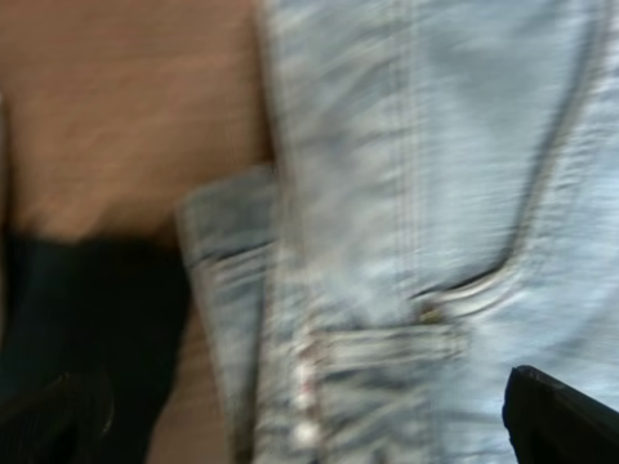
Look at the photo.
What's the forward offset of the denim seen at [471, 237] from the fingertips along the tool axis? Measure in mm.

About 87 mm.

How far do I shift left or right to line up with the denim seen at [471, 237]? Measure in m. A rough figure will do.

0.07 m to the right.

